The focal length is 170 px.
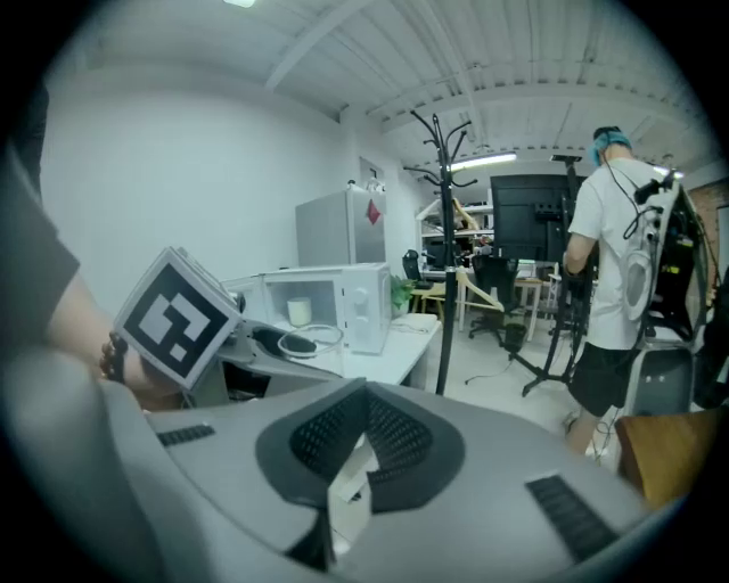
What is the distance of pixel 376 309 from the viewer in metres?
0.438

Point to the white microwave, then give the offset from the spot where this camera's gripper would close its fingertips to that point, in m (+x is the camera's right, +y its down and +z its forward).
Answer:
[336,300], offset (-0.073, -0.017, 0.395)

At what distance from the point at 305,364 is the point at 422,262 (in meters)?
3.245

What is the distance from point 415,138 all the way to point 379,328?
3.083m

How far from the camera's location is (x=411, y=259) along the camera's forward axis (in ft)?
8.292

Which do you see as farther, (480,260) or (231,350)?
(480,260)

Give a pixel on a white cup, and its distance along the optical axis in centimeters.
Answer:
(300, 312), 59.1 centimeters

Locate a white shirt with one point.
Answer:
(611, 263)

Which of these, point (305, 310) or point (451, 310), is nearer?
point (305, 310)

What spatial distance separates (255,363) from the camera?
0.357ft

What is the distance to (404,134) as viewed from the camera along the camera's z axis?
6.714 feet

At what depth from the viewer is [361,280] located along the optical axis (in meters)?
0.435

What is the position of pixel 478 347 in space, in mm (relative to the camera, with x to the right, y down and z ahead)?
(1315, 685, 1679)

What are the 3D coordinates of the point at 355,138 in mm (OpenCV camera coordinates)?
(-81, -1621, 1508)

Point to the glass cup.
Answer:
(310, 338)

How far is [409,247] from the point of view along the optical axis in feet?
9.513

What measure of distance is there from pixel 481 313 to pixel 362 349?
295.2 cm

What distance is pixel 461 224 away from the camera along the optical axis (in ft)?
10.138

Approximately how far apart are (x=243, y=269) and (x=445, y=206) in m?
1.280

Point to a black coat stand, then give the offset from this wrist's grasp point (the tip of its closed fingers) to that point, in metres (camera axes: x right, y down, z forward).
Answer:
(448, 227), offset (0.373, -0.316, 0.567)

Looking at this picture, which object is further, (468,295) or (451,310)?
(468,295)

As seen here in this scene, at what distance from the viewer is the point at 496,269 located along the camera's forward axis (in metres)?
1.611
